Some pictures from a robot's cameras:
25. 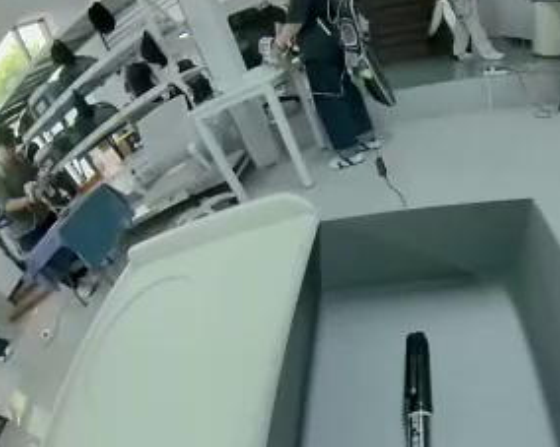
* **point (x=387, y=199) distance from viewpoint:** 167 centimeters
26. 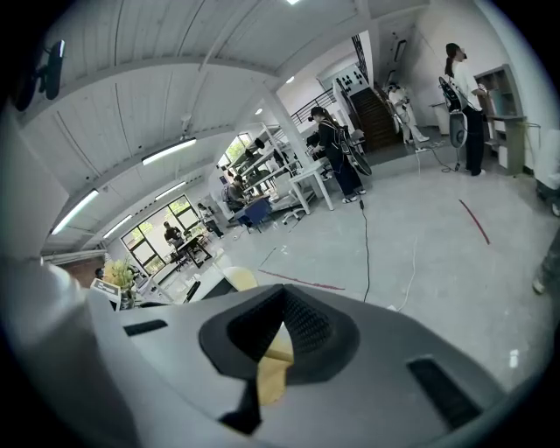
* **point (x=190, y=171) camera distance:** 380 centimeters
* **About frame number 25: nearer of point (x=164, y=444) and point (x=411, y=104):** Point (x=164, y=444)
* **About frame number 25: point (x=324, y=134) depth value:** 270 centimeters
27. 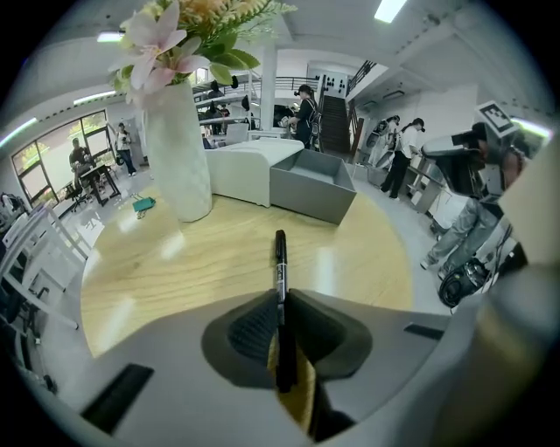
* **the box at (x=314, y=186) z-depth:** 17 centimeters
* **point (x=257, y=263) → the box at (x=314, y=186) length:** 12 centimeters
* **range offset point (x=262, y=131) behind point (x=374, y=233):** 169 centimeters
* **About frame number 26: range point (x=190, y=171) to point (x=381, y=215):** 521 centimeters
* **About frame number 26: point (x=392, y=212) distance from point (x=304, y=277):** 126 centimeters
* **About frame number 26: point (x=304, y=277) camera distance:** 123 centimeters
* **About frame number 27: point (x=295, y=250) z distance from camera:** 15 centimeters
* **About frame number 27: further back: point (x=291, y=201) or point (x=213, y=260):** Point (x=291, y=201)
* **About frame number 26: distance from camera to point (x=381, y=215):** 137 centimeters
